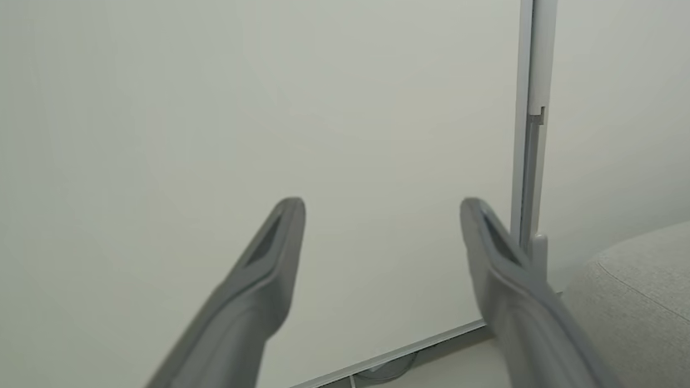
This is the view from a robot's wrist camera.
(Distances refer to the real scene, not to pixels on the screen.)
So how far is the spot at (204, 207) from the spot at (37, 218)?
19.1 centimeters
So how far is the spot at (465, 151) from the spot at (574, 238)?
37.4 centimeters
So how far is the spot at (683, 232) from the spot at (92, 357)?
84.8 centimeters
